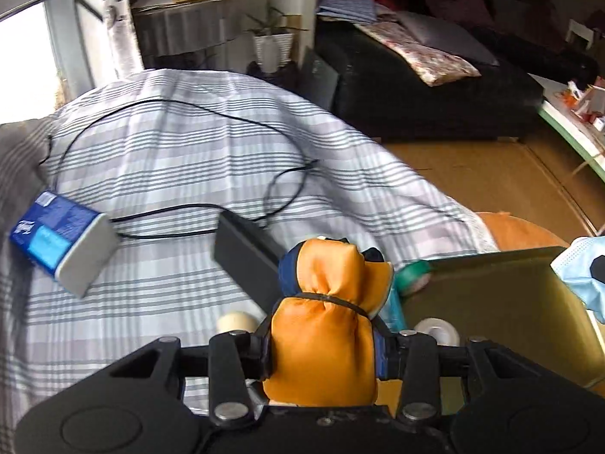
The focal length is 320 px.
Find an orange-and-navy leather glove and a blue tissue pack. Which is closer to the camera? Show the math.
Orange-and-navy leather glove: at (323, 314), depth ≈ 11.3 cm
Blue tissue pack: at (61, 241), depth ≈ 26.4 cm
Depths: 11.3 < 26.4
Closer: orange-and-navy leather glove
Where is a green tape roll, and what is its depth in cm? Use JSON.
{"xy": [414, 278], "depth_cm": 32.5}
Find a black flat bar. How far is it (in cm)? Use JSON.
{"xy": [250, 254], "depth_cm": 28.4}
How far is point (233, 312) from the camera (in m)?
0.271
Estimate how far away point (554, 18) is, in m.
1.777
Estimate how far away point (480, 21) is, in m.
1.676
